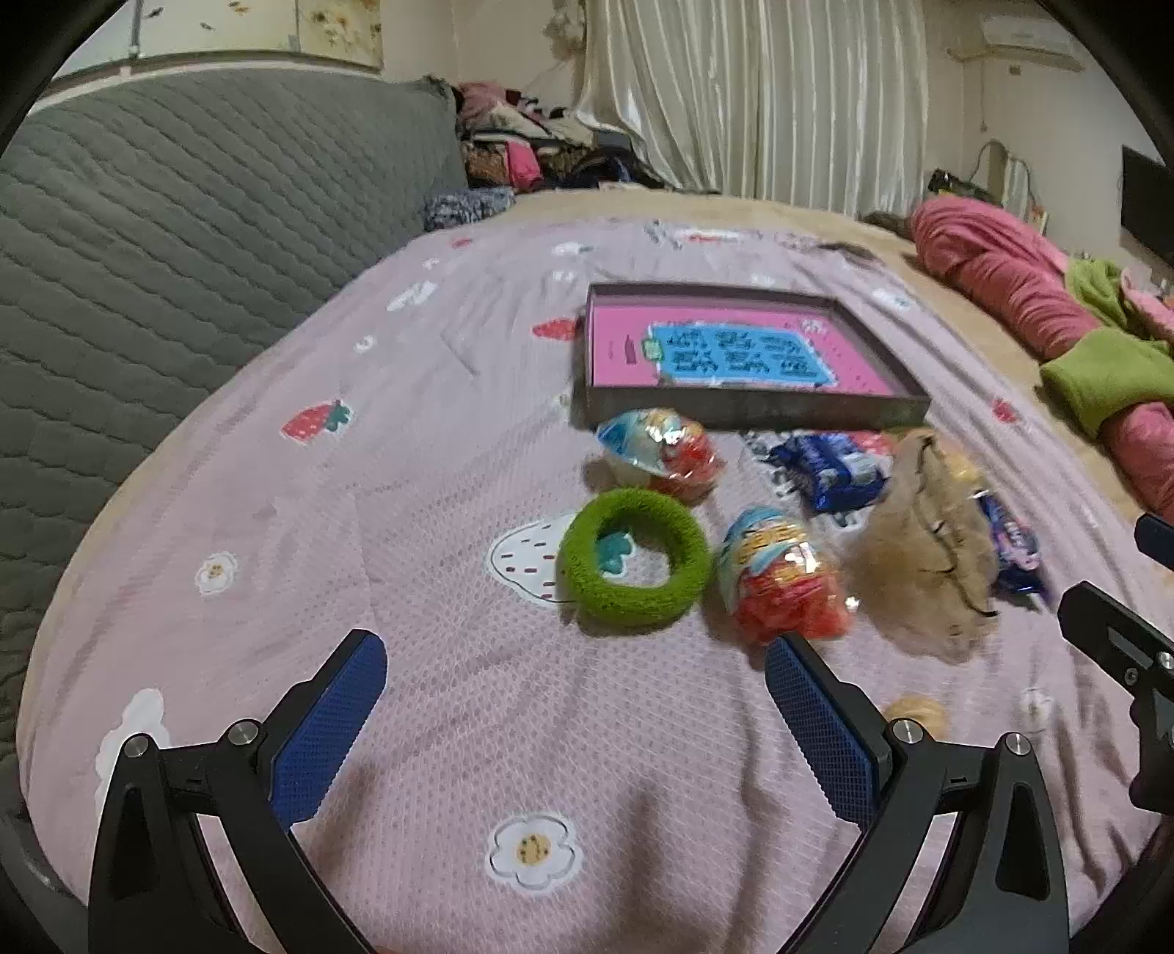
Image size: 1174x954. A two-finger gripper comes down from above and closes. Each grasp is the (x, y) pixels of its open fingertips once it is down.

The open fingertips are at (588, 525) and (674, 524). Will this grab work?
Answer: No

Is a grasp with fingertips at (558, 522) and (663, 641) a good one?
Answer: Yes

